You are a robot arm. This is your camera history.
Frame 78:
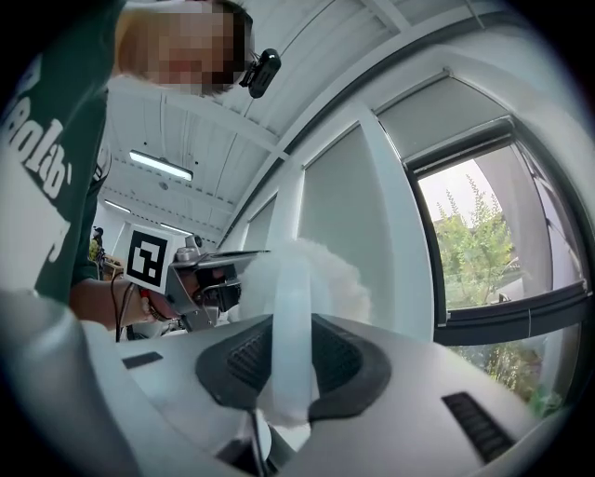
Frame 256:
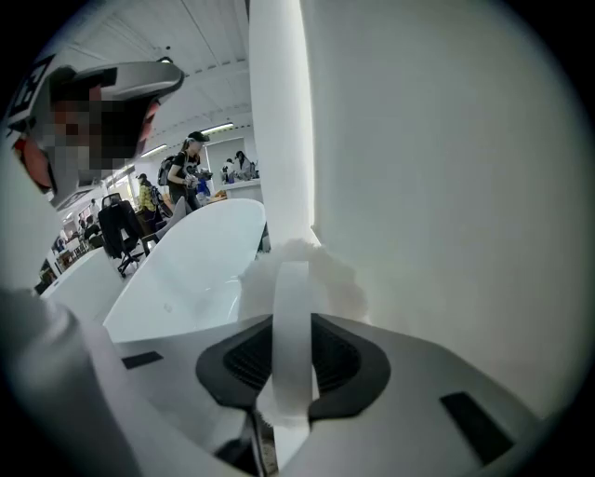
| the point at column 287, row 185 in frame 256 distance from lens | 0.4 m |
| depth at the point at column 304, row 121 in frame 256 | 0.4 m |
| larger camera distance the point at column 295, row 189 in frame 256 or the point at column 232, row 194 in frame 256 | The point at column 232, row 194 in frame 256 |
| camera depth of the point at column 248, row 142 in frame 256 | 4.0 m |
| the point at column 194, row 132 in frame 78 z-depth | 1.3 m |
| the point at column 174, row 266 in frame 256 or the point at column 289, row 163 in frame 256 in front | The point at column 289, row 163 in frame 256 |
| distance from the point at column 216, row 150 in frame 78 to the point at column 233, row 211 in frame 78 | 1.3 m |
